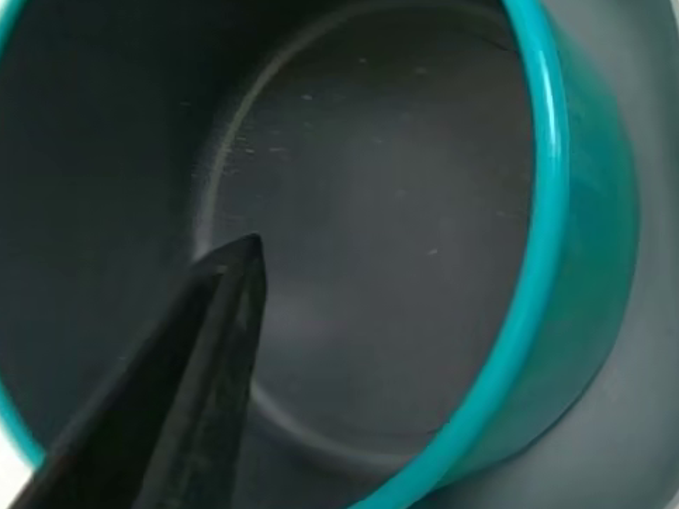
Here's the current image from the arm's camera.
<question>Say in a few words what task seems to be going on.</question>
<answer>Reaching into or toward a pot</answer>
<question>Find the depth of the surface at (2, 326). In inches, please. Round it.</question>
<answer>7 inches</answer>
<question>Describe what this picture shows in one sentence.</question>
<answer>A dark pointed gripper reaches over a round container with a teal outside and a dark, empty interior, which sits on a grey surface.</answer>
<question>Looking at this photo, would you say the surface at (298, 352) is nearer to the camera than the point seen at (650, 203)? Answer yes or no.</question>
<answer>no</answer>
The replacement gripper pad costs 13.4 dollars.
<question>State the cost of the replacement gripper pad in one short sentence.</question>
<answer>The replacement gripper pad costs 13.4 dollars.</answer>
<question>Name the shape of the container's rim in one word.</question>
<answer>Round</answer>
